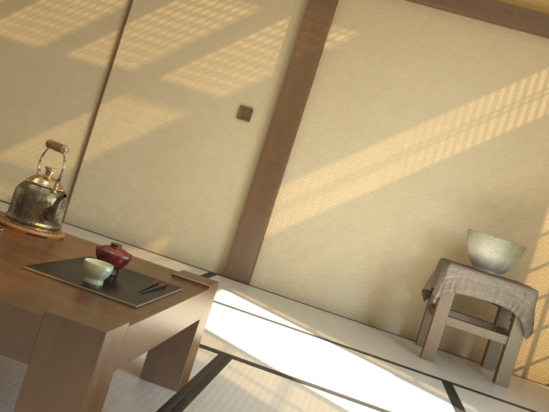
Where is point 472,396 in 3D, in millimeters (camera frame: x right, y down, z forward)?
(997, 956, 3511)

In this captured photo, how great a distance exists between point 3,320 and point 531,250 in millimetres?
3991

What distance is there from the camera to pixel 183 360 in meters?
2.19

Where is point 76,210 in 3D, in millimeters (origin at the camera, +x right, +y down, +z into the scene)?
(-1457, 33, 5093)

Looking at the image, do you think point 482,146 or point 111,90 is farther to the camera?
point 111,90

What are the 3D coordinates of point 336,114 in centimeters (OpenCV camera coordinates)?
(43, -64, 484)

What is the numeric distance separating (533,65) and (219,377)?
331 centimetres

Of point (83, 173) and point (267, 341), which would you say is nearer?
point (267, 341)

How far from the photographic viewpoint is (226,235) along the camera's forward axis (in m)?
4.94

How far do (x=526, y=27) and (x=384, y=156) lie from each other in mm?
1276

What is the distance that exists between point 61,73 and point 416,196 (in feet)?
9.05

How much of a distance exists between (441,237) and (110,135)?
2.48 m

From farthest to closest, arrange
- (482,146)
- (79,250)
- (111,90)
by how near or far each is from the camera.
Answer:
(111,90) → (482,146) → (79,250)

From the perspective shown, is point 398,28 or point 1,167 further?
point 1,167

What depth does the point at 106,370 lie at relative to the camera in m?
1.40

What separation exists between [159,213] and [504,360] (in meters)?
2.52

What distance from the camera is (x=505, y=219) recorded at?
4672 mm

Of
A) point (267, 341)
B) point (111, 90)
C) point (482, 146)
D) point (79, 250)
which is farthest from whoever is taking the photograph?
point (111, 90)

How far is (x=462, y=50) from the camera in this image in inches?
186

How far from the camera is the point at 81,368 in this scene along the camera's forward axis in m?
1.33

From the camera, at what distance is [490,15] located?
4.63 metres

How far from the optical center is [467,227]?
4705 mm

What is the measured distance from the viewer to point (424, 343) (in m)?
4.12
